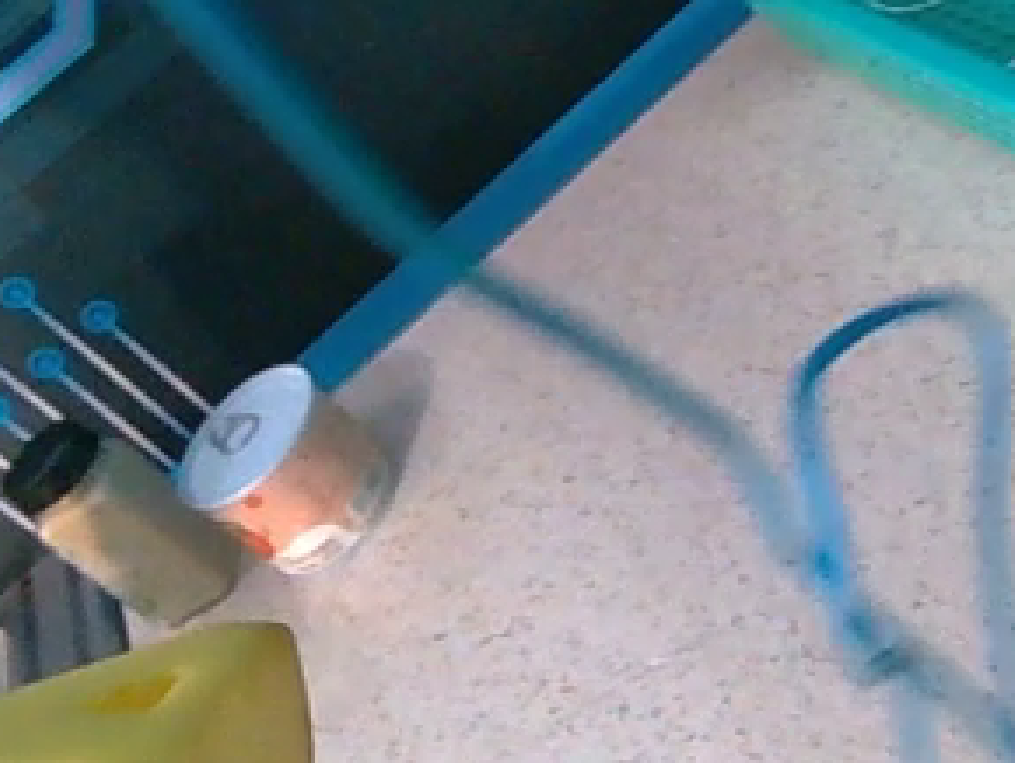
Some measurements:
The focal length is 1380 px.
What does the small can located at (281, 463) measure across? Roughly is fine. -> From the image, the width of the small can located at (281, 463) is estimated at 89 mm.
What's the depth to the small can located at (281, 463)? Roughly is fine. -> The small can located at (281, 463) appears at a camera distance of 578 mm.
